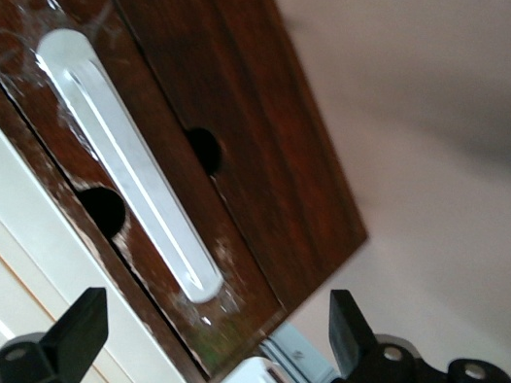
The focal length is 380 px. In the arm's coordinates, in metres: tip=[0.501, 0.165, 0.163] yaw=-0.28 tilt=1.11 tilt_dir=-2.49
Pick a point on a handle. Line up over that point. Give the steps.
Handle: pixel (64, 52)
Going straight down, the gripper lands at: (445, 83)
Gap right in the picture: about -0.153 m
Gap up in the picture: about 0.019 m
Picture right, in the arm's axes = (cos(yaw), sin(yaw)) = (cos(-0.28), sin(-0.28)) = (0.961, -0.276)
Picture up, in the arm's axes = (-sin(yaw), cos(yaw)) = (0.276, 0.961)
Move = gap right * picture right + gap up * picture up = -0.153 * (0.961, -0.276) + 0.019 * (0.276, 0.961) = (-0.142, 0.060) m
New position = tip + move = (0.501, 0.165) + (-0.142, 0.060) = (0.359, 0.225) m
Distance to move = sqrt((-0.142)^2 + 0.060^2) = 0.154 m
Lined up already (within 0.02 m)? 0.154 >= 0.02, so no
